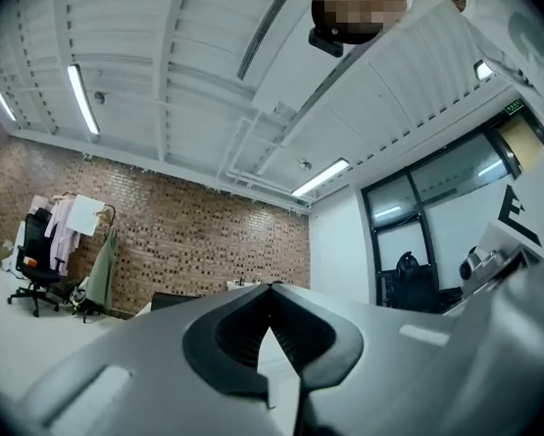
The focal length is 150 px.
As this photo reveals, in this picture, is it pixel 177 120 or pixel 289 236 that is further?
pixel 289 236

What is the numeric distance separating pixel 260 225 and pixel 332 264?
161.4 centimetres

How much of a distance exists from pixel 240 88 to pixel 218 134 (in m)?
0.809

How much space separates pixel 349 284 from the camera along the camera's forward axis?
2294mm

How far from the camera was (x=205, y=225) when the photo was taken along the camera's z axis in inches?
92.02

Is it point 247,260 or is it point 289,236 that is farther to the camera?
point 289,236

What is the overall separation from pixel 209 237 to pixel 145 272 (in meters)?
1.126

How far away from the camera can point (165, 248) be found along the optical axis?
6.268 feet

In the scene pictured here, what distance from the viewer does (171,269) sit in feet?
6.146

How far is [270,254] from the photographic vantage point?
110.24 inches

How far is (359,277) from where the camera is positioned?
85.82 inches

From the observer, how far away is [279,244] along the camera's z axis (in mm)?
2985

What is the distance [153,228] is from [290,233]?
2.592 m

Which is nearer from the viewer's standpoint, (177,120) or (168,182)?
(177,120)

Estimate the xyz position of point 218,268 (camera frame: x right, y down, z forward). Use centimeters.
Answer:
(-86.7, 82.4, 224.0)

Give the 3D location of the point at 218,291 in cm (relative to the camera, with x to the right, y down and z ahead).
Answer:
(-84.6, 116.7, 212.8)

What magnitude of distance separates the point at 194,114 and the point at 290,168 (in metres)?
1.846

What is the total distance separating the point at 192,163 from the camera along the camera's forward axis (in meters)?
2.514

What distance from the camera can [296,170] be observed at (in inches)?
108.21

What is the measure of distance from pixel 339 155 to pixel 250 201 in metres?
1.869

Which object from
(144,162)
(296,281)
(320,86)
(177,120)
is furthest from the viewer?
(296,281)

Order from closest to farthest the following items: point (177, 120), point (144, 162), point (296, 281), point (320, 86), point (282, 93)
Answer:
point (282, 93) < point (320, 86) < point (177, 120) < point (144, 162) < point (296, 281)

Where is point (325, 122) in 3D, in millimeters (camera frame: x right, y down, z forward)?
(749, -1306, 1752)
